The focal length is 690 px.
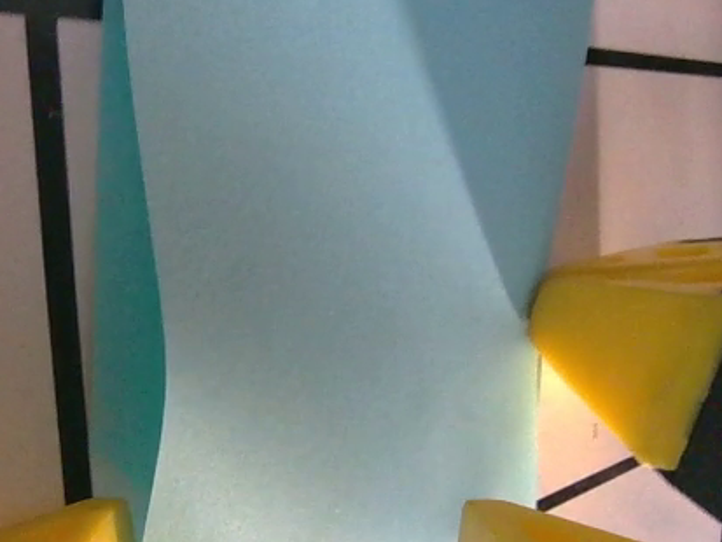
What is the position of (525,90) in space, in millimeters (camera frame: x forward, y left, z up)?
(141, -32, 36)

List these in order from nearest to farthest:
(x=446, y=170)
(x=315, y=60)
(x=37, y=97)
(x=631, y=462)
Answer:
(x=37, y=97) → (x=315, y=60) → (x=446, y=170) → (x=631, y=462)

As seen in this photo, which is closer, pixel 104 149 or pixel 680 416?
pixel 104 149

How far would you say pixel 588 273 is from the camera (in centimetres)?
14.6

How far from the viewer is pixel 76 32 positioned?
84 mm

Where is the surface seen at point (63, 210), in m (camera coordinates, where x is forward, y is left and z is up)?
(0.086, 0.038, 0.008)

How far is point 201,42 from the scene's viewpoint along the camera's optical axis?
0.10 metres

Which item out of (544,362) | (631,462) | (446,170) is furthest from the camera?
(631,462)

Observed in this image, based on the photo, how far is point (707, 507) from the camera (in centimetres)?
12.4

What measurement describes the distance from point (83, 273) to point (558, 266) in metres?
0.10

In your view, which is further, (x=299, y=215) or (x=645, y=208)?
(x=645, y=208)

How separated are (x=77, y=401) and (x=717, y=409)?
10.2 cm

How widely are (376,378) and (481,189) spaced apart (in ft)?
0.14

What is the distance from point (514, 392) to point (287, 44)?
0.289ft

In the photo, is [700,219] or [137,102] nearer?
[137,102]

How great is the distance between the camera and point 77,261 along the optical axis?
88mm

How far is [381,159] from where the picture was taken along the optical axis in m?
0.12

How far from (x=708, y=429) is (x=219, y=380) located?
0.08 meters

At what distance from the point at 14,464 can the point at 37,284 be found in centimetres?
2.4

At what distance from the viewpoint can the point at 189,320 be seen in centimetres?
9.9

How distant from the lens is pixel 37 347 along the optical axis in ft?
0.28

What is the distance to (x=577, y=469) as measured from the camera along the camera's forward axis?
17.1cm

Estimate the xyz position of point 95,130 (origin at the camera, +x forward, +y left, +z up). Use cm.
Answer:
(8.7, 3.5, 1.8)
